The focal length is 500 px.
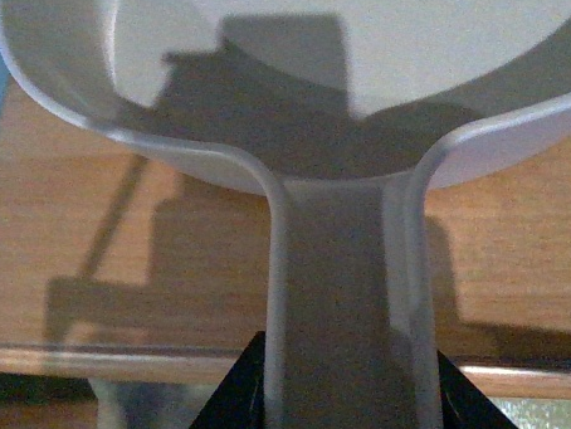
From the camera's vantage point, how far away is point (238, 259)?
6.96 inches

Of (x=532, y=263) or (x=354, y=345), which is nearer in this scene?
(x=354, y=345)

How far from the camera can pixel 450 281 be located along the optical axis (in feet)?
0.52

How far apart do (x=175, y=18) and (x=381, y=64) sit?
0.268ft

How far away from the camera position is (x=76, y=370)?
0.18 metres

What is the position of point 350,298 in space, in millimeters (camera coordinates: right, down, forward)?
(12, 16, 94)

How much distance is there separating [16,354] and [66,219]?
0.05 m

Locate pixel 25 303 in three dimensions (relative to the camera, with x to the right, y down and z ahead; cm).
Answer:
(-9.7, 3.3, 18.6)

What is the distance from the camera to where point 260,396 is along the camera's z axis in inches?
3.09

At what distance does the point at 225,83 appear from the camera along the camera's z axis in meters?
0.19

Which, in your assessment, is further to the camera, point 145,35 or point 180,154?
point 145,35

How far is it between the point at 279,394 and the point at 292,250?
0.03 metres

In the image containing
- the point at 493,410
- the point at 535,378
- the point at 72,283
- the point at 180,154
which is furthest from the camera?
the point at 72,283

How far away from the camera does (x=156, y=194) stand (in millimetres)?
193

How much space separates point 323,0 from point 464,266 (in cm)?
11.0

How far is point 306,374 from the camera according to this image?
3.35 inches

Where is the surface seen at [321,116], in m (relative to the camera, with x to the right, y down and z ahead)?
(0.013, -0.035, 0.181)

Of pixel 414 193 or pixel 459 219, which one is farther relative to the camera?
pixel 459 219

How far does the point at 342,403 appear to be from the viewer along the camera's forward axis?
84 mm

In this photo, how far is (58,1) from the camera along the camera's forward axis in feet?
0.58

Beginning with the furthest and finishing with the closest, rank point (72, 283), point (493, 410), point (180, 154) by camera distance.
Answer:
1. point (72, 283)
2. point (180, 154)
3. point (493, 410)

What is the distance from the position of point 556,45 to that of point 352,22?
7.0cm

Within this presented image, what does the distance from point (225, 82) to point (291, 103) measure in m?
0.03
